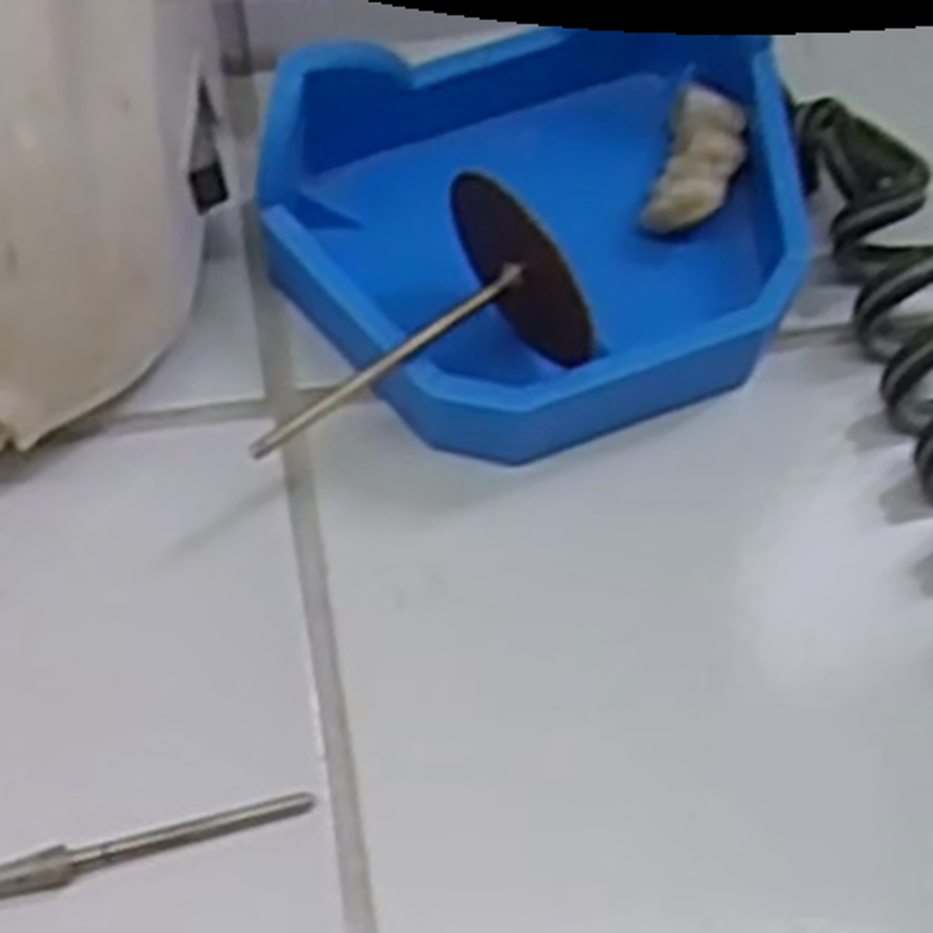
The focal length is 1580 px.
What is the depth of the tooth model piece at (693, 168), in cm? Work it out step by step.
Opposite edges: (709, 86), (663, 236)
Physical size ≈ 2.4 cm
Size in the image = sqrt((709 - 663)^2 + (236 - 86)^2) = 157 px
Depth = focal length * physical size / size in the image = 1580 * 2.4 / 157 = 24.2 cm
